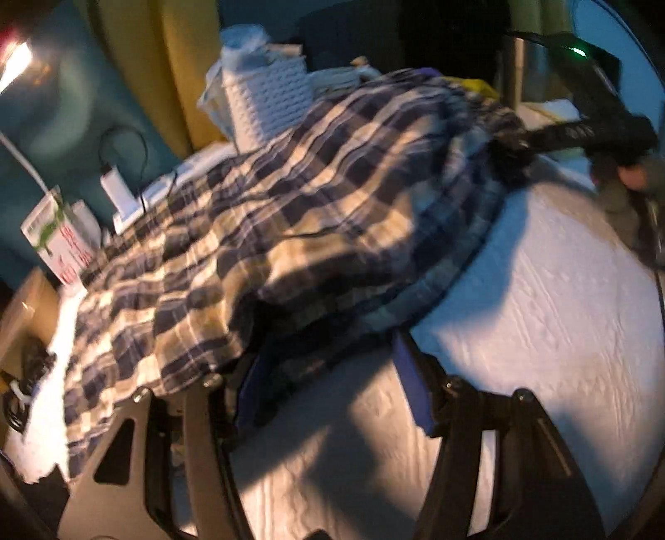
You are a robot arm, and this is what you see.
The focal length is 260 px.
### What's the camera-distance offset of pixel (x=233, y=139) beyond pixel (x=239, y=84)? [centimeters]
Approx. 8.4 centimeters

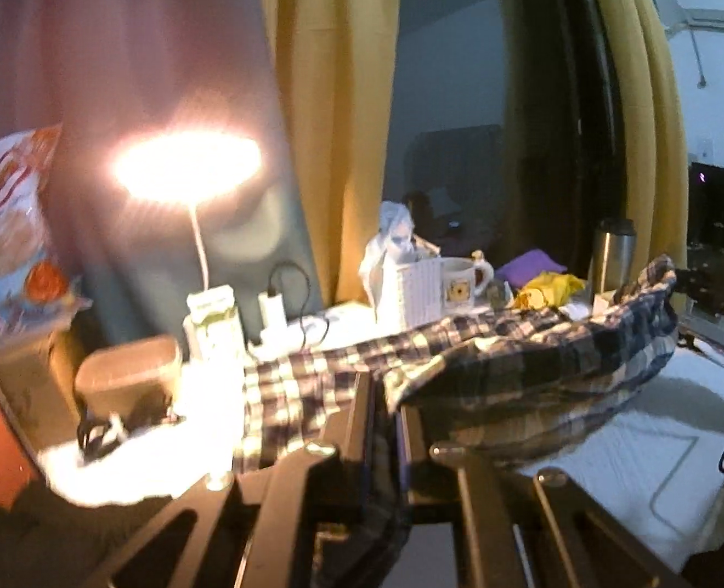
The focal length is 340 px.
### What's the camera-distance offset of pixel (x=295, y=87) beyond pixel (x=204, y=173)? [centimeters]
Approx. 7.7 centimeters

